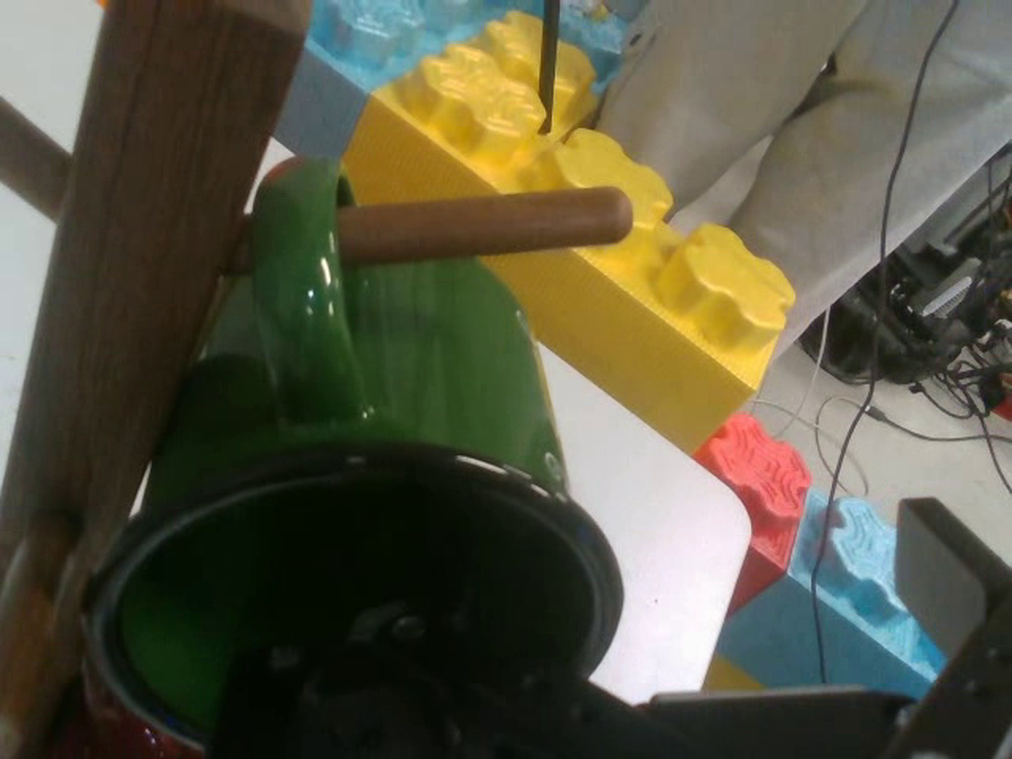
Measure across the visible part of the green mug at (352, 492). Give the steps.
Physical size ≈ 8.1 cm
Edges: (175, 418), (621, 606)
Size in pixels = √((621 − 175)² + (606 − 418)²) = 484 px
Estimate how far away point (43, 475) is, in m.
0.167
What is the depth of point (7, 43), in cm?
53.8
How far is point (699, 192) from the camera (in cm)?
96.4
